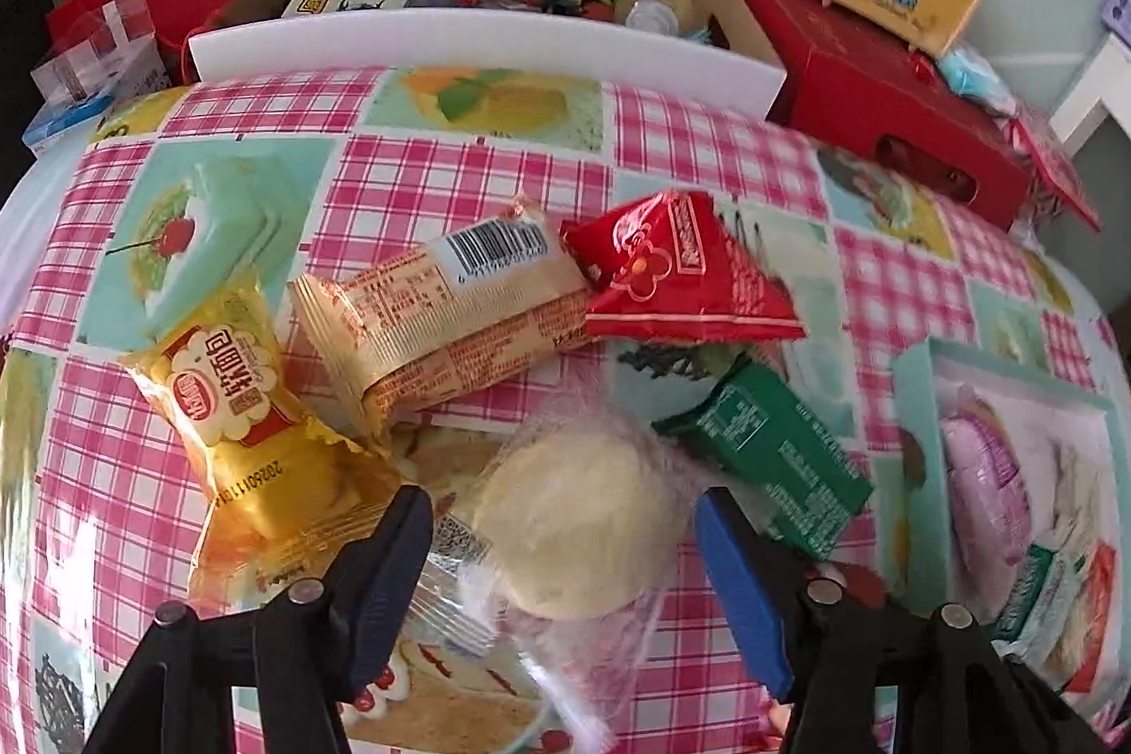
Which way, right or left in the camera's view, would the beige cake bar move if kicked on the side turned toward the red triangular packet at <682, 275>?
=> left
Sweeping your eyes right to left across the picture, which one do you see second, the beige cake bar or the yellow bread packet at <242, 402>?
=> the yellow bread packet
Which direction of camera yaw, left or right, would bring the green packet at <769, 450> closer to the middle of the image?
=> right
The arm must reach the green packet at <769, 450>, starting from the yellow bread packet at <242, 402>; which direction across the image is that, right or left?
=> right
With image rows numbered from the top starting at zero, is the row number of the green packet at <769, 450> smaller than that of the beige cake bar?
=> no
